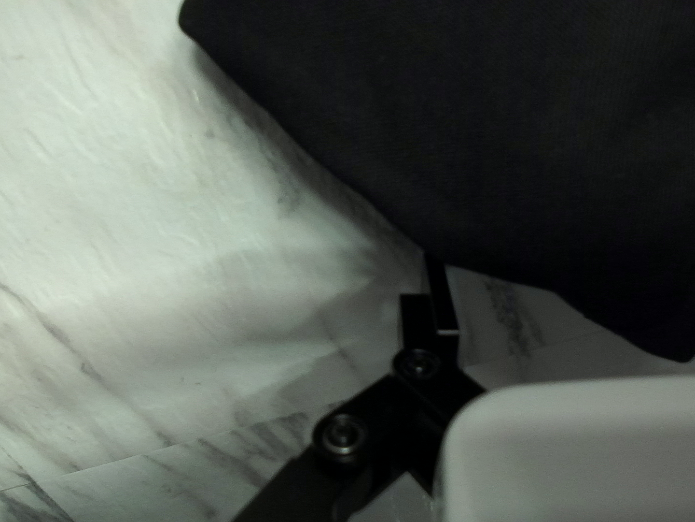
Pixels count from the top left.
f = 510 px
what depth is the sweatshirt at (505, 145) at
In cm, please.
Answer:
11 centimeters.
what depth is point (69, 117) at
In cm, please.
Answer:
15 centimeters.
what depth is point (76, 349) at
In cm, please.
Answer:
19 centimeters.
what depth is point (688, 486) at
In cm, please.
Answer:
6 centimeters.
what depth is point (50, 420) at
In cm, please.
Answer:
20 centimeters.
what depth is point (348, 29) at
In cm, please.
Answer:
10 centimeters.
